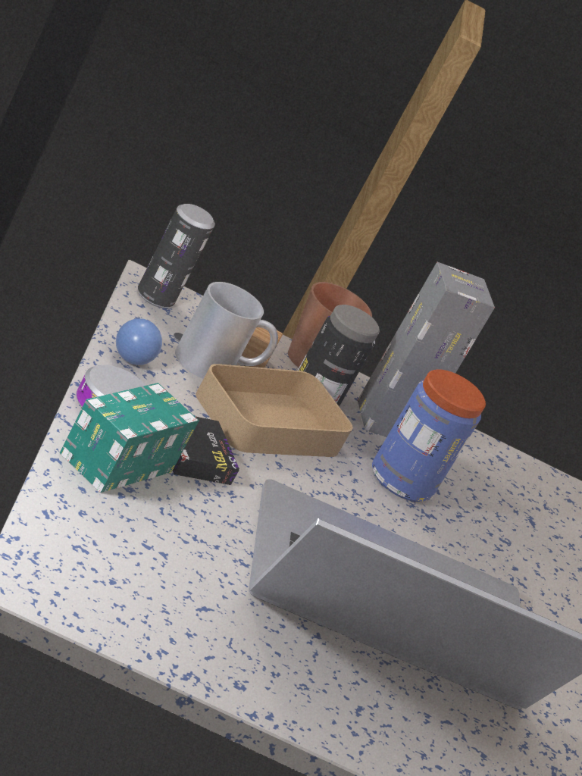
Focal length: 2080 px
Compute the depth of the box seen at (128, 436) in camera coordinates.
7.4 ft
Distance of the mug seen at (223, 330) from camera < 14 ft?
yes
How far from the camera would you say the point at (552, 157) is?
18.8 ft
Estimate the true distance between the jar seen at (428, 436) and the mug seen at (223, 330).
0.9 ft
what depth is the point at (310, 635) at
7.4 ft
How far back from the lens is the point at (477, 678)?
7.5 ft
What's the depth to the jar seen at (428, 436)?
8.3 ft
